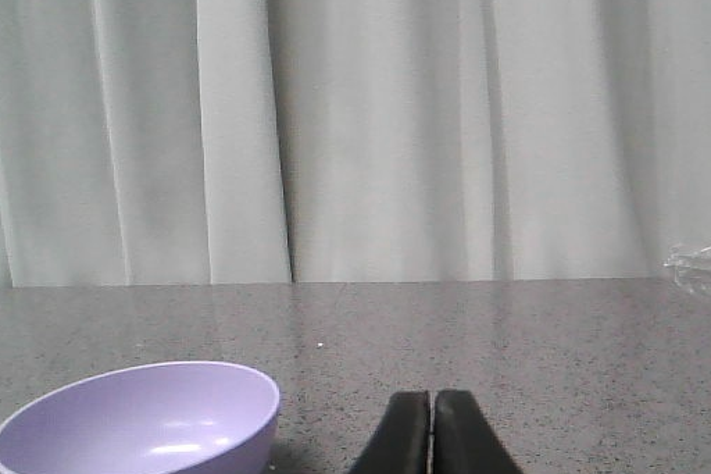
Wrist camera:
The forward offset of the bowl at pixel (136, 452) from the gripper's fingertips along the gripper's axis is 22.5 cm.
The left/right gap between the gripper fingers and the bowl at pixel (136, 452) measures 16.2 cm to the left.
